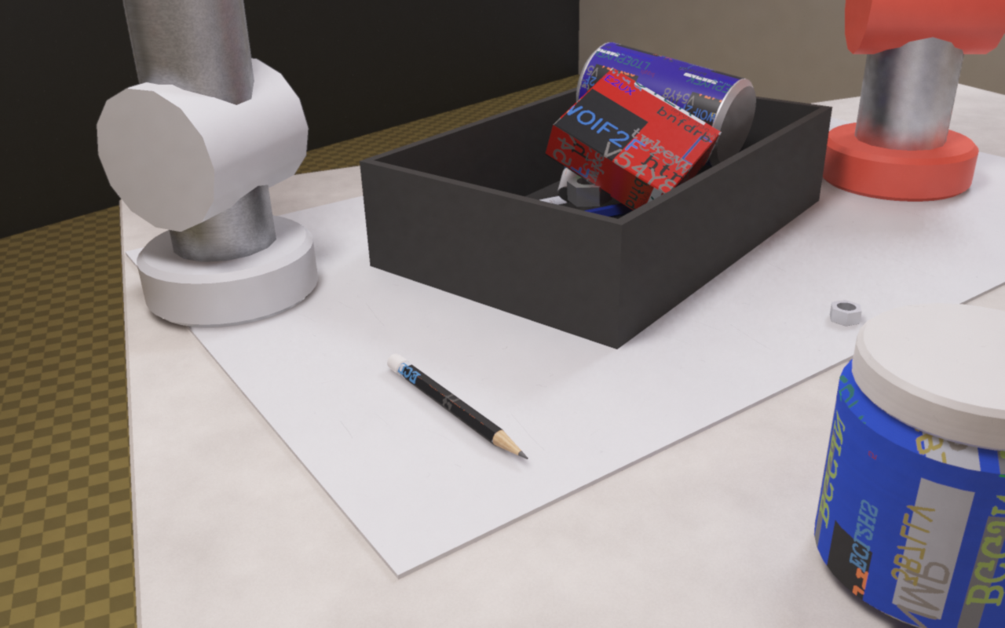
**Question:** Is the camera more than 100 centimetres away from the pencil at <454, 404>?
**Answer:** no

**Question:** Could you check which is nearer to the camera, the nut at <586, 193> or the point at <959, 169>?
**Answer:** nut at <586, 193>

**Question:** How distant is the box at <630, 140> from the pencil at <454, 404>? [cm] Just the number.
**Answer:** 22.5

